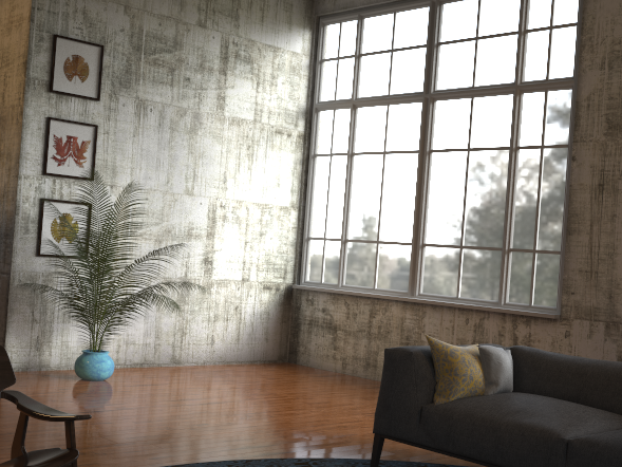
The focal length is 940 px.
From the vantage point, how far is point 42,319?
31.1 ft

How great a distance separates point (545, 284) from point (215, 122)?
13.8 feet

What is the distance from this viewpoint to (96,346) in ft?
30.0

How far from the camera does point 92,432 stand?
21.8ft

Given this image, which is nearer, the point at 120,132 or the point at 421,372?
the point at 421,372

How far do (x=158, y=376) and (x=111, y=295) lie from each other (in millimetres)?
1123

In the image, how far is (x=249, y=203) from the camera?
11204 millimetres

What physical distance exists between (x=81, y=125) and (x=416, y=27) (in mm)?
3859

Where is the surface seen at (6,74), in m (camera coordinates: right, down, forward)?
(-3.08, -1.61, 9.58)

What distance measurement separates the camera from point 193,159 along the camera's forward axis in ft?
34.9

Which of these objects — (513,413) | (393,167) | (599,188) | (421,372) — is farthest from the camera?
(393,167)

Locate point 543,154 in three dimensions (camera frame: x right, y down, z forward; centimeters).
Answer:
(230, -78, 923)

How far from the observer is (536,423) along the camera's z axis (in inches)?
206

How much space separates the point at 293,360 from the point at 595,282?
430 cm

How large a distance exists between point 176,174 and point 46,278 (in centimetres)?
190

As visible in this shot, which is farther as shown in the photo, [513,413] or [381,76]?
[381,76]

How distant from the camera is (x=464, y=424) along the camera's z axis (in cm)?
550

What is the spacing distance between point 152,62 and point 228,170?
60.8 inches

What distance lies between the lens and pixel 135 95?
10.1m

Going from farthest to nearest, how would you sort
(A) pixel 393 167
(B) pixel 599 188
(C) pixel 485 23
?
(A) pixel 393 167 → (C) pixel 485 23 → (B) pixel 599 188

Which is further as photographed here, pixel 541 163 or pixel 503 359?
pixel 541 163

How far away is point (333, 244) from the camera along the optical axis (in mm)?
11355

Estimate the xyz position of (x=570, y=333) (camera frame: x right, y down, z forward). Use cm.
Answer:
(245, 94, 878)
